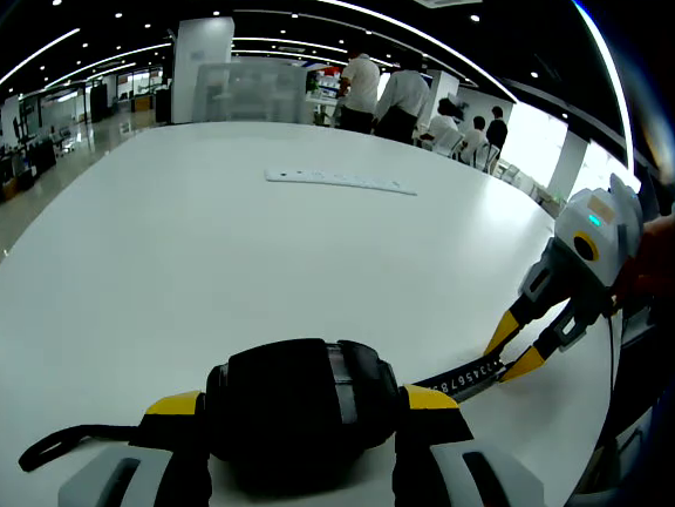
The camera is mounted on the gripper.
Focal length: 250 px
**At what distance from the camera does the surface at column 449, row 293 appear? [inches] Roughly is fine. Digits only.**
10

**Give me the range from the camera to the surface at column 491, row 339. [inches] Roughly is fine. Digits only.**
8

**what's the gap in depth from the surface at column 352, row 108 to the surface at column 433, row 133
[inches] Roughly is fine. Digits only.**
25

